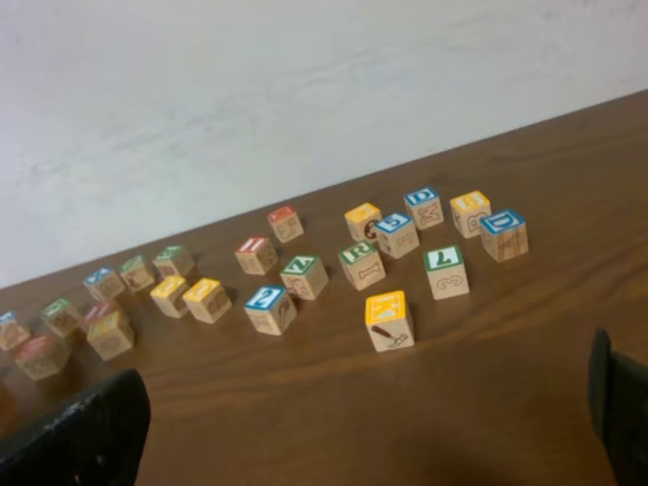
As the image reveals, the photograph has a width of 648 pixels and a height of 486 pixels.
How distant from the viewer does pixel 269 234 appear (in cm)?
56.5

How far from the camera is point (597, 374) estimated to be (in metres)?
0.088

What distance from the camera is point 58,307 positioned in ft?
1.682

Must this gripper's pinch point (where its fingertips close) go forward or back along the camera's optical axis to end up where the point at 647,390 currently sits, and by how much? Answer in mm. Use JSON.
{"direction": "back", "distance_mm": 22}

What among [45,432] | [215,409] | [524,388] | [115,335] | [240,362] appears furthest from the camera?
[115,335]

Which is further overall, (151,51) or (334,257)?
(151,51)

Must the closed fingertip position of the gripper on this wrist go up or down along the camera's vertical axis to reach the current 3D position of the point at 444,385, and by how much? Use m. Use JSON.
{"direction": "down", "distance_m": 0.061}

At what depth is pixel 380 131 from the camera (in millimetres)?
593

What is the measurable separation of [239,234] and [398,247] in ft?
0.829

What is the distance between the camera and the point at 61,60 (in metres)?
0.549

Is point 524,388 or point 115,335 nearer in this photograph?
point 524,388

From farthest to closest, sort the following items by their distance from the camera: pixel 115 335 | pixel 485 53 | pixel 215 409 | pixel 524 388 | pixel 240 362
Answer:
pixel 485 53
pixel 115 335
pixel 240 362
pixel 215 409
pixel 524 388

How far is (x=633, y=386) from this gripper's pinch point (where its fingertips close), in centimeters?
5.4

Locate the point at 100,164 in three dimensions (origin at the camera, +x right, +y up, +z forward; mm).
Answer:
(-300, 107, 614)

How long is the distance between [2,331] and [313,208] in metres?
0.387

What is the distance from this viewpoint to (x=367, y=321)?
0.322m

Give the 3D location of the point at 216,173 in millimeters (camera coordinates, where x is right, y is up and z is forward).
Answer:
(-147, 97, 620)

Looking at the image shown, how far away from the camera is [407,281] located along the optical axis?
1.288 ft

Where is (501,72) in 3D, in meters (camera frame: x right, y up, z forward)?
(0.232, 0.223, 0.552)

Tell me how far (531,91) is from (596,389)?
0.574m

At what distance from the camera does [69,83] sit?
56.1 cm

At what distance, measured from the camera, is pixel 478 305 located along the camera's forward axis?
336mm

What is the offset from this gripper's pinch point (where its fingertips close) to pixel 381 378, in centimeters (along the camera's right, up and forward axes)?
(3.4, -6.2, 21.6)

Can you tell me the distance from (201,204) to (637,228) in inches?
20.92

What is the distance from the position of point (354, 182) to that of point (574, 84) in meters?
0.325

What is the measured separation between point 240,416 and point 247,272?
195 mm
